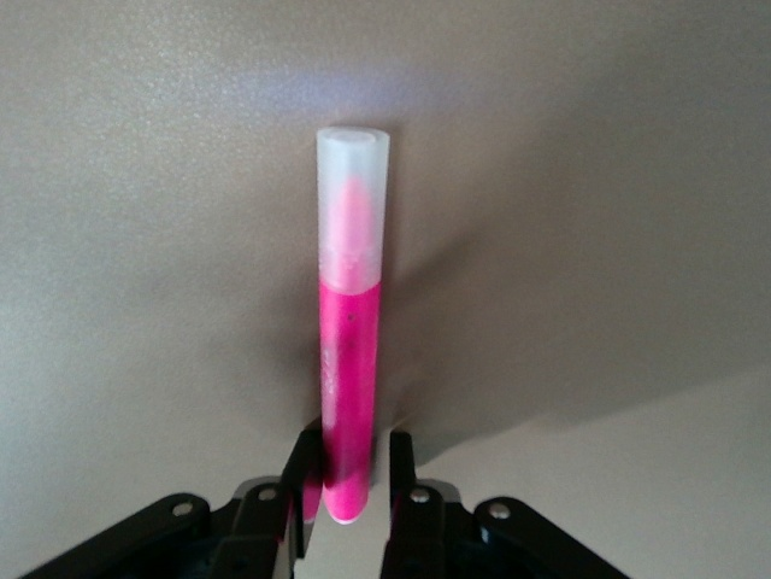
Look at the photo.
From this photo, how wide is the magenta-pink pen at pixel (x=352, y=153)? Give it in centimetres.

1.6cm

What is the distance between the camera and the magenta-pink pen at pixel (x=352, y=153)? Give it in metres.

0.101m

